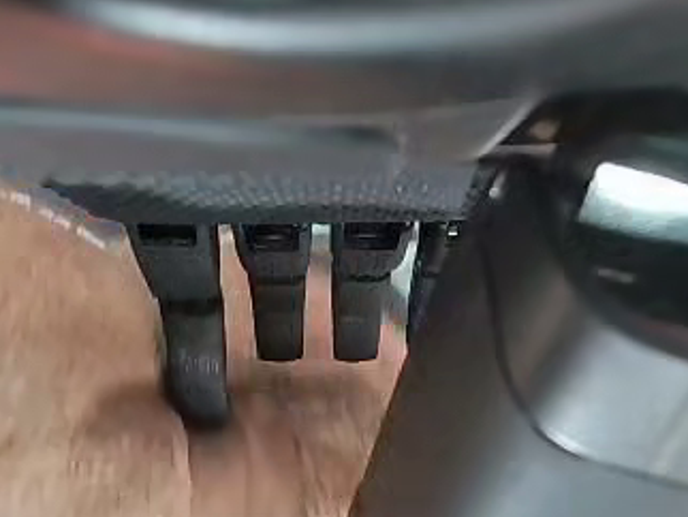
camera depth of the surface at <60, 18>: 5 cm
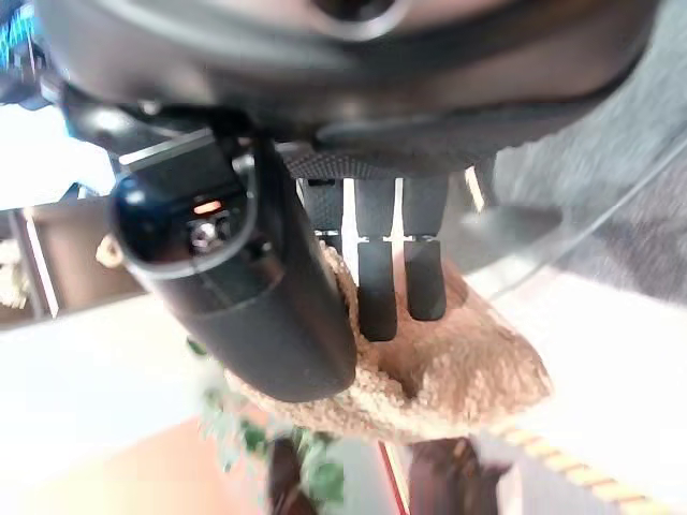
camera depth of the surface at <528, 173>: 70 cm
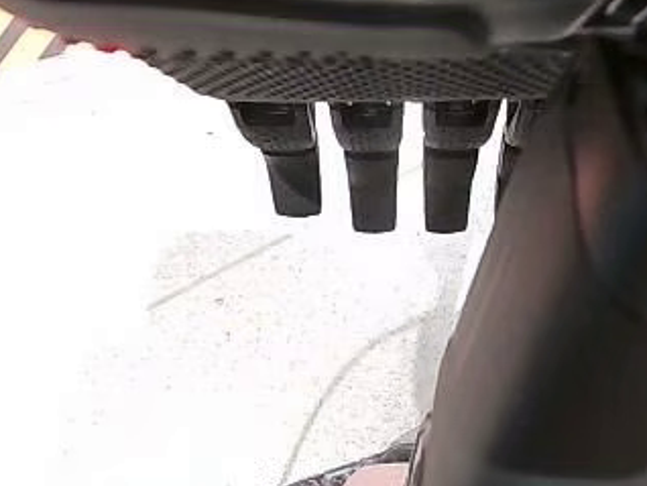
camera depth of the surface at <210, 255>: 56 cm
